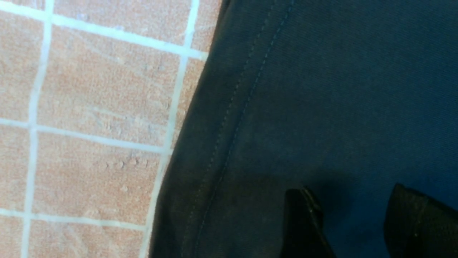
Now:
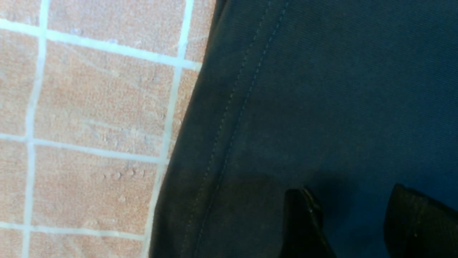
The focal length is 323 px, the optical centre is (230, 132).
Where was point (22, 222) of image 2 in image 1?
[23, 209]
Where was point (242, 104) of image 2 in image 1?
[248, 95]
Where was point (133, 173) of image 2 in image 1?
[136, 163]
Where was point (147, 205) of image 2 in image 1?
[149, 195]
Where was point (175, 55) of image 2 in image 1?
[181, 44]
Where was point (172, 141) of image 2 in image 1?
[176, 131]
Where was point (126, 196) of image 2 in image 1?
[128, 186]
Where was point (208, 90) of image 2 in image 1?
[213, 80]
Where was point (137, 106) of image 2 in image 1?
[142, 95]
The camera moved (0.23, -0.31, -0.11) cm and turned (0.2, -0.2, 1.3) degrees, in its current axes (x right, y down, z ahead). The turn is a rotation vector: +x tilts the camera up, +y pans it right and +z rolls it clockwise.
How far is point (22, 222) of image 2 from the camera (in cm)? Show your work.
In image 1: (23, 209)
Lens distortion: small
Without the rotation = (23, 209) rotated by (-0.2, 0.2, -1.3) degrees = (26, 215)
Disparity in y = 215 − 222 = -7 px, too small to triangulate
Depth ≈ 13.3 cm
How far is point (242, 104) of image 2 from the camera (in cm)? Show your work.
In image 1: (248, 95)
Lens distortion: small
Without the rotation = (248, 95) rotated by (-0.2, 0.2, -1.3) degrees = (248, 96)
Disparity in y = 96 − 104 = -8 px, too small to triangulate
Depth ≈ 13.2 cm
